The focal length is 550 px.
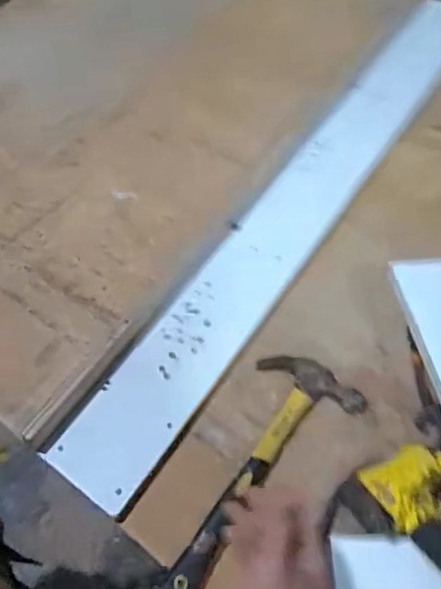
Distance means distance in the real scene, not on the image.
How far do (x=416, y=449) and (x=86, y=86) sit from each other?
2.947 ft

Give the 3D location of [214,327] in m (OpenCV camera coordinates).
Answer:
(-0.009, 0.045, 0.768)

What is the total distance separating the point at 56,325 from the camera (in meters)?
0.78

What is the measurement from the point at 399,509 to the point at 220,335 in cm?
29.2

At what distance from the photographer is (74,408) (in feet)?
2.25

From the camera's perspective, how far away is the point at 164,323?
76.5cm

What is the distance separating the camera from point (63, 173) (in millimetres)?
958

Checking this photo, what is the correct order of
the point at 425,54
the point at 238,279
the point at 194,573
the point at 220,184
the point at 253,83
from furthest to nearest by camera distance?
the point at 425,54 → the point at 253,83 → the point at 220,184 → the point at 238,279 → the point at 194,573

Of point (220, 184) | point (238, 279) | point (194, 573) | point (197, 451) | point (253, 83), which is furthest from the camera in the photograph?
point (253, 83)

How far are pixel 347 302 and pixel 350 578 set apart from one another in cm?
34.5

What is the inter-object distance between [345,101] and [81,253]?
568mm

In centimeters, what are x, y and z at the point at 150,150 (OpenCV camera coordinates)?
(-12.7, -26.2, 97.5)

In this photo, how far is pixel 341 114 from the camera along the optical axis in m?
1.02

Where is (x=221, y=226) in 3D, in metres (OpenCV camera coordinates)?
(0.001, -0.109, 0.870)

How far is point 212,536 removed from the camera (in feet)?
2.04

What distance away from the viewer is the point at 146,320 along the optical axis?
77.2 cm

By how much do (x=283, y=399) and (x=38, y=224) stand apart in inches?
19.08

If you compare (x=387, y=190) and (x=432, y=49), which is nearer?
(x=387, y=190)

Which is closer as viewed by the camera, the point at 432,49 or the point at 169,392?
the point at 169,392

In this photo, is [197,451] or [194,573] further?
[197,451]

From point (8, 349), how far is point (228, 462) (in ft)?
1.12

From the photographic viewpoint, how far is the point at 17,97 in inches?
43.00

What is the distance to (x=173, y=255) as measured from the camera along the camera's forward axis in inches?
33.20
